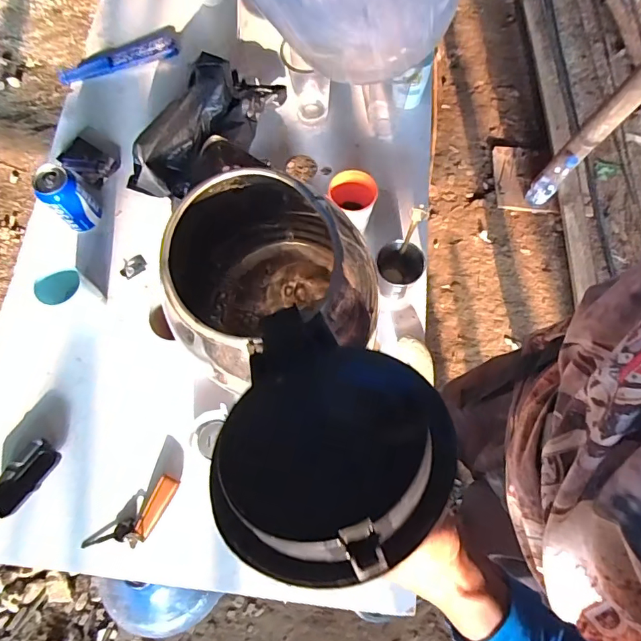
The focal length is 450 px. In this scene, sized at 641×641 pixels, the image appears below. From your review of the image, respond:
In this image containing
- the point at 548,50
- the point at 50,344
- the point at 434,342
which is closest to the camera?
the point at 50,344

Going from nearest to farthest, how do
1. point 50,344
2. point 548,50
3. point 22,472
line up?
point 22,472, point 50,344, point 548,50

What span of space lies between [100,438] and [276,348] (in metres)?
0.601

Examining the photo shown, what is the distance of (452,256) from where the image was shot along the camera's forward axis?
4.946 ft

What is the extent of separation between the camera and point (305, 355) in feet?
0.692

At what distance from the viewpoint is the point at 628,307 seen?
13.51 inches

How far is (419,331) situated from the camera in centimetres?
71.2

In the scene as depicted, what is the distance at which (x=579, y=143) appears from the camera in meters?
1.328

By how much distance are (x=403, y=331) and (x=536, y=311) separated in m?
0.920

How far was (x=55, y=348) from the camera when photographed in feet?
2.394

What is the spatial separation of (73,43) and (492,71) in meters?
1.695

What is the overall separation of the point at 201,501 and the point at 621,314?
552mm

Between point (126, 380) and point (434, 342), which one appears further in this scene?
point (434, 342)

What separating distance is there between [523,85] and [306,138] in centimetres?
130.2

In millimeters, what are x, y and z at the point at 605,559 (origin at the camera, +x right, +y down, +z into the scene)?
(203, 171, 323)

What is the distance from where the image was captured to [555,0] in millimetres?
1879

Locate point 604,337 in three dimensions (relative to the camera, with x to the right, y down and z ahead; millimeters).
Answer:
(227, 13, 363)

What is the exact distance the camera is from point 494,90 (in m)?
1.740

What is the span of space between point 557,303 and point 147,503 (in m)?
1.338

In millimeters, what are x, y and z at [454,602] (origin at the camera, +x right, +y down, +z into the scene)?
(69, 146, 235)

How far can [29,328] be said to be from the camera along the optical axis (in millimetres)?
747

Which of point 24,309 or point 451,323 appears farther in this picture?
point 451,323

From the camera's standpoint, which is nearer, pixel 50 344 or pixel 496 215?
pixel 50 344
